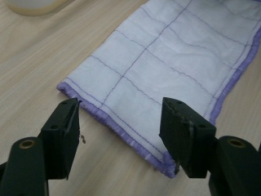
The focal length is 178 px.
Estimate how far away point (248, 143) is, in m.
0.064
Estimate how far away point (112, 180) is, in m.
0.136
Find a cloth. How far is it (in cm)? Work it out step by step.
Pixel: (161, 74)
Endpoints: (127, 18), (227, 94)
Apparent span = √((227 − 127)² + (94 − 18)²) = 126 px
Real span ≈ 13.5 cm
Distance from the camera = focal length × real span / apparent span = 178 × 13.5 / 126 = 19.1 cm
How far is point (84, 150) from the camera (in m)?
0.144
